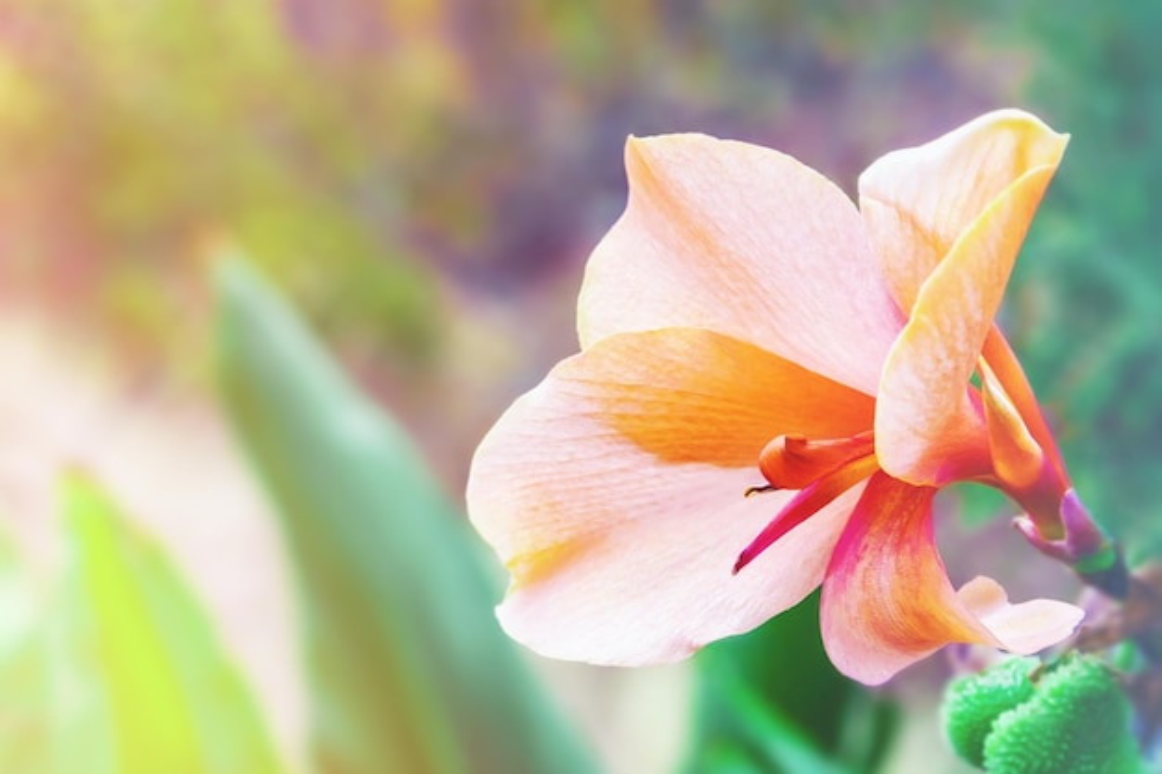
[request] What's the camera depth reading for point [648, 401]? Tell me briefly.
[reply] Looks like 240 mm.
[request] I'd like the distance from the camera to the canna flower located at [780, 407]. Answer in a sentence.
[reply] The camera is 238 mm from the canna flower located at [780, 407].
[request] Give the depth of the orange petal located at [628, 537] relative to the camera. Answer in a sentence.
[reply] The depth is 245 mm.
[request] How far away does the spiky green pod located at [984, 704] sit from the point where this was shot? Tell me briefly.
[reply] Close to 249 mm.
